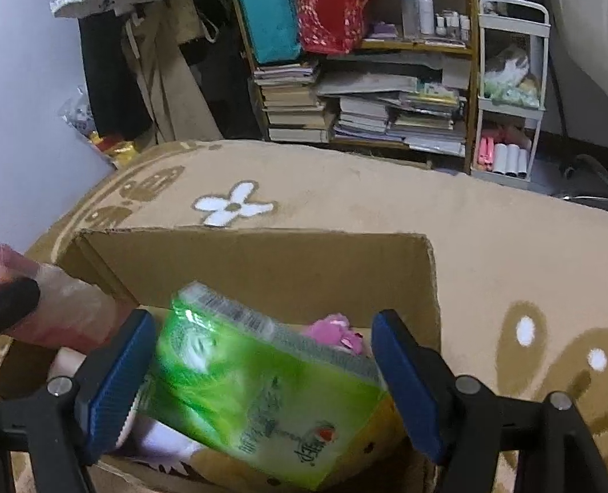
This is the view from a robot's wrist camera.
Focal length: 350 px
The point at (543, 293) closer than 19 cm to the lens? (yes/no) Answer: No.
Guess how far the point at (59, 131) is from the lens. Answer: From the lens, the point at (59, 131) is about 98.7 cm away.
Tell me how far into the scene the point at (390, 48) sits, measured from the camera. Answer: The depth of the point at (390, 48) is 87.1 cm.
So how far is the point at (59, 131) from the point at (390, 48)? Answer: Between the point at (59, 131) and the point at (390, 48), the distance is 114.3 cm.
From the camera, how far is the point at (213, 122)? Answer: From the viewpoint of this photo, the point at (213, 122) is 110.3 cm away.
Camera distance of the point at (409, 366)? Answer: The point at (409, 366) is at a depth of 8.7 cm.
